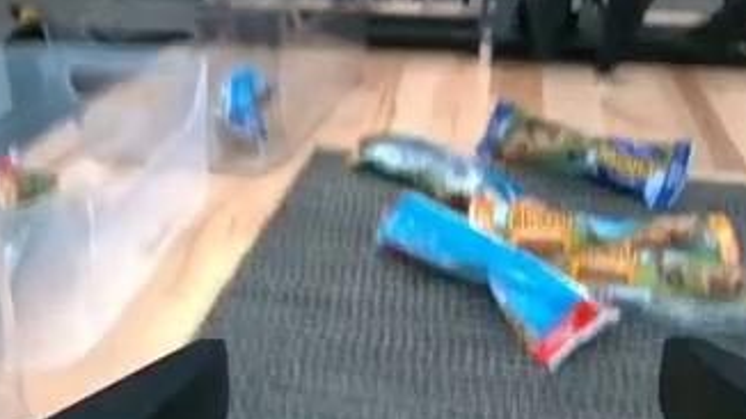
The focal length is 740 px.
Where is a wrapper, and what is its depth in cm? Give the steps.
Location: (639, 168)
Endpoints: (485, 133), (686, 179)
Apparent span = sqrt((686 - 485)**2 + (179 - 133)**2) = 206 px
Physical span ~ 13.1 cm
Distance = focal length * physical span / apparent span = 740 * 13.1 / 206 = 47.1 cm
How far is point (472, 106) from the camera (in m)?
0.583
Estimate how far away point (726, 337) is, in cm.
33.8
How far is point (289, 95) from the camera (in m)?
0.475
